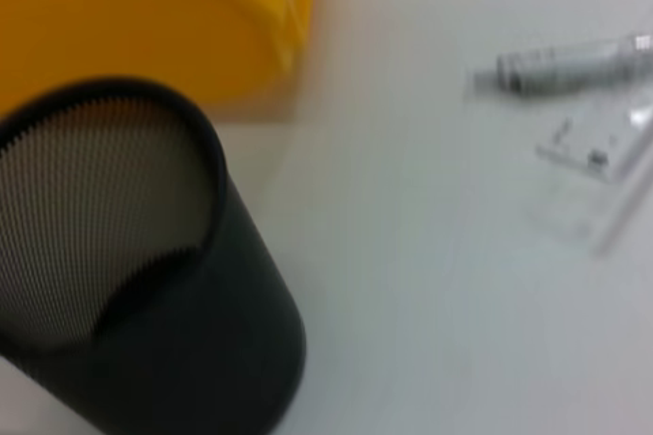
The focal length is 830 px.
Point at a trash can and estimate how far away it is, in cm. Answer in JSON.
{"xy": [98, 256], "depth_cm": 28.1}
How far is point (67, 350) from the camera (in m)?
0.192
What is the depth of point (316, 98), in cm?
34.2
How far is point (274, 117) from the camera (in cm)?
34.3
